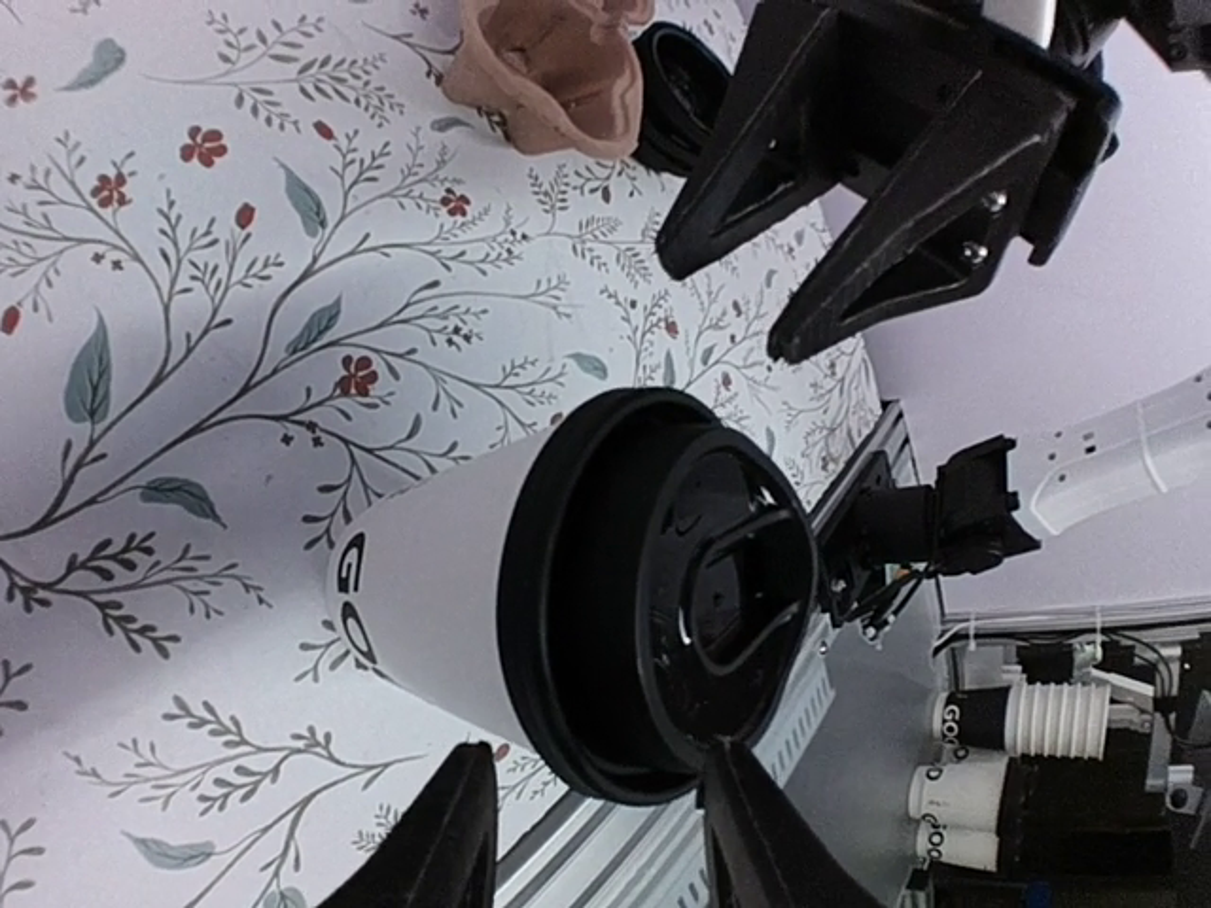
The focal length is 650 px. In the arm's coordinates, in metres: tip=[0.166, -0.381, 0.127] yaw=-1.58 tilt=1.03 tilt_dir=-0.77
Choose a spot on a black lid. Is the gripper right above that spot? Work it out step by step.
Black lid: pixel (657, 600)
Spot straight below the gripper: (560, 760)
Error right in the picture: about 0.011 m
Error up in the picture: about 0.027 m
Picture right, in the arm's axes = (cos(yaw), sin(yaw)) = (cos(-1.58), sin(-1.58)) = (-0.009, -1.000)
Picture up, in the arm's axes = (-sin(yaw), cos(yaw)) = (1.000, -0.009)
Move = error right * picture right + error up * picture up = 0.011 * (-0.009, -1.000) + 0.027 * (1.000, -0.009) = (0.027, -0.011) m
New position = tip + move = (0.166, -0.381) + (0.027, -0.011) = (0.193, -0.392) m
Distance to move = sqrt(0.027^2 + (-0.011)^2) = 0.029 m
Lined up (within 0.02 m)? 0.029 >= 0.02, so no
